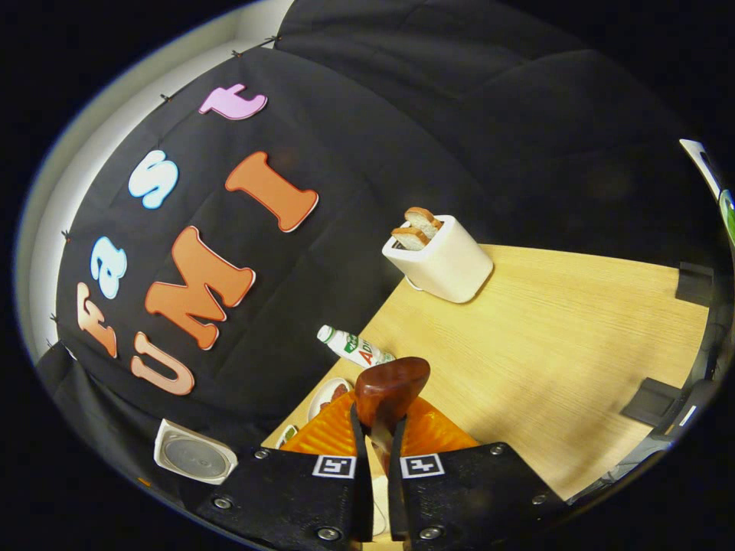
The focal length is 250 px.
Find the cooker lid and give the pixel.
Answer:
(195,453)

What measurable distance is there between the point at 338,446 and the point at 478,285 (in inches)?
16.48

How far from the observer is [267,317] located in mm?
728

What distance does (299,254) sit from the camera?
0.726 meters

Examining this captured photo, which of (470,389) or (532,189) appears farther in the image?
(532,189)

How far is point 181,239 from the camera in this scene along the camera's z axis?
594mm

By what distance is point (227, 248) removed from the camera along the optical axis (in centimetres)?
65.1

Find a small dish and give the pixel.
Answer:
(331, 394)

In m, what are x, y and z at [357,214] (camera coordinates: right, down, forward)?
(-0.034, -0.219, 0.751)

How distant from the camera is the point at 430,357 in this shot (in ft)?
1.444

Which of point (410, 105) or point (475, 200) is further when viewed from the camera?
point (475, 200)

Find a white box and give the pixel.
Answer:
[438,256]

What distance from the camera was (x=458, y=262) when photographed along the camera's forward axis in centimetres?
40.7

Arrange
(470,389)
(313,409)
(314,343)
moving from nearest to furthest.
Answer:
(470,389) → (313,409) → (314,343)

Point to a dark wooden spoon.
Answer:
(390,389)

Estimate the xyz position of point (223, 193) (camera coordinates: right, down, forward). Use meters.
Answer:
(-0.446, -0.290, 0.619)

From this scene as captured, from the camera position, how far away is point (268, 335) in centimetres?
73.8

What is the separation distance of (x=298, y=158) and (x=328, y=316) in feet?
1.937

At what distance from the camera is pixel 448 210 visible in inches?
32.74

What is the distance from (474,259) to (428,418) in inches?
14.61

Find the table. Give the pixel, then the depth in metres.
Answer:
(556,329), 0.258 metres

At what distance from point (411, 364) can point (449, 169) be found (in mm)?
895
